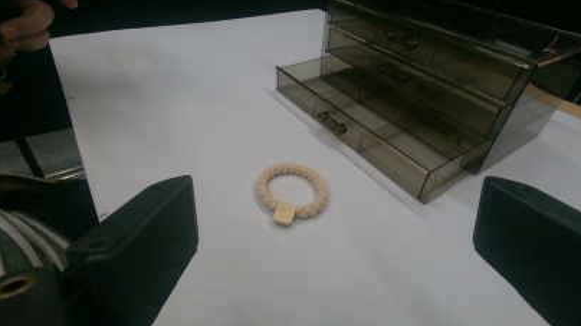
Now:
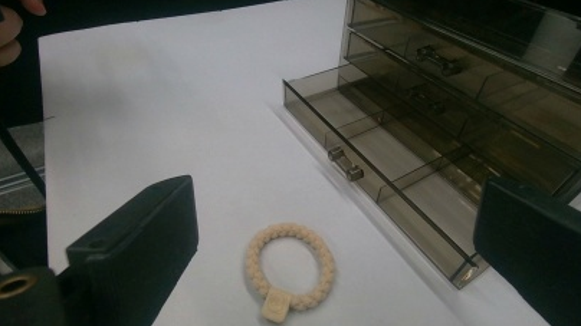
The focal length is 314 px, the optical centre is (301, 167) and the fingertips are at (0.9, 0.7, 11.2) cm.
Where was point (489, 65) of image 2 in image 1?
[436, 38]
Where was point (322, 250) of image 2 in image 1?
[317, 179]
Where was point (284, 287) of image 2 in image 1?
[289, 202]
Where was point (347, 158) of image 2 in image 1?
[332, 119]
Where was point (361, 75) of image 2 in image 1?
[341, 63]
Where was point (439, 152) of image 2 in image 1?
[406, 114]
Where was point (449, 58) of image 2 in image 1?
[407, 37]
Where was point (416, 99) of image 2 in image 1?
[385, 73]
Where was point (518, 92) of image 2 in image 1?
[457, 56]
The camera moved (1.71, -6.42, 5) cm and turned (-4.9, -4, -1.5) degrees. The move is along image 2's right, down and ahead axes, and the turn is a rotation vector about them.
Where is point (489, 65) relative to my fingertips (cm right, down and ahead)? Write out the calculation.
In image 1: (436, 38)
Lens distortion: small
With the camera's turn undone = (436, 38) rotated by (4.9, 4, 1.5) degrees = (473, 4)
Shift in y = 4 - 65 = -61 px
Pixels from centre = 4 - 167 = -163 px
Depth = (focal length * move down - pixels from centre * move ahead) / shift = (314 * (-6.42) - (-163) * 5) / (-61) = (-2015.88 - (-815)) / (-61) = -1200.88 / (-61) = 19.7 cm
Right of the camera = (x - centre x) * depth / focal length = (489 - 301) * 19.7 / 314 = 11.8 cm
Down from the camera = (y - centre y) * depth / focal length = (65 - 167) * 19.7 / 314 = -6.4 cm
Offset = (right, down, depth) - fingertips = (11.8, -6.4, 19.7) - (0.9, 0.7, 11.2) = (10.9, -7.1, 8.5) cm
Between the fingers? no
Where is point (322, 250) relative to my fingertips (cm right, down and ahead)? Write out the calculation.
In image 1: (317, 179)
Lens distortion: small
With the camera's turn undone = (317, 179) rotated by (4.9, 4, 1.5) degrees = (339, 153)
Shift in y = 153 - 250 = -97 px
Pixels from centre = 153 - 167 = -14 px
Depth = (focal length * move down - pixels from centre * move ahead) / shift = (314 * (-6.42) - (-14) * 5) / (-97) = (-2015.88 - (-70)) / (-97) = -1945.88 / (-97) = 20.1 cm
Right of the camera = (x - centre x) * depth / focal length = (322 - 301) * 20.1 / 314 = 1.3 cm
Down from the camera = (y - centre y) * depth / focal length = (250 - 167) * 20.1 / 314 = 5.3 cm
Offset = (right, down, depth) - fingertips = (1.3, 5.3, 20.1) - (0.9, 0.7, 11.2) = (0.4, 4.6, 8.9) cm
Between the fingers? no
